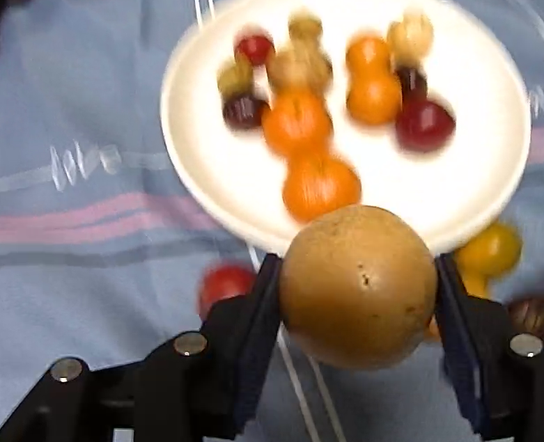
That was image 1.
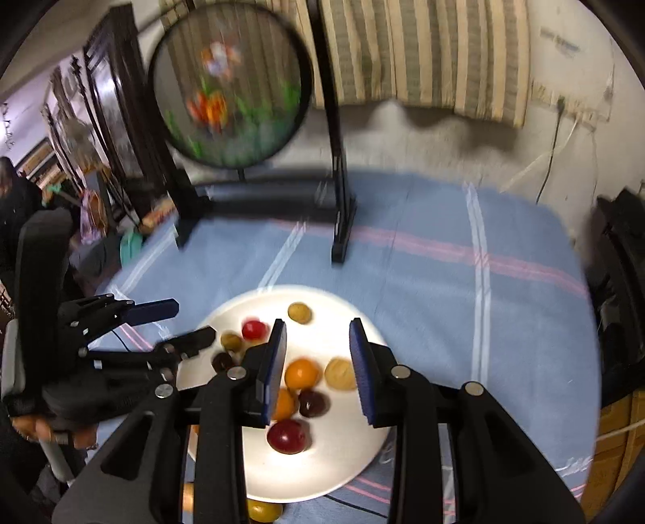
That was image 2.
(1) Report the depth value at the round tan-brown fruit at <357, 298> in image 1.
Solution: 0.101 m
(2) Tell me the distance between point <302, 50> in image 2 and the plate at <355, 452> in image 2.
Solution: 0.437 m
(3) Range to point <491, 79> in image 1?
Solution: 0.278 m
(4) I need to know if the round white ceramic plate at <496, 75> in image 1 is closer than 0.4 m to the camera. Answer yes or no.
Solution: yes
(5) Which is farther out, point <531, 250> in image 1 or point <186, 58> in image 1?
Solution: point <186, 58> in image 1
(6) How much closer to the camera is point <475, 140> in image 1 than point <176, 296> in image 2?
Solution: 0.099 m
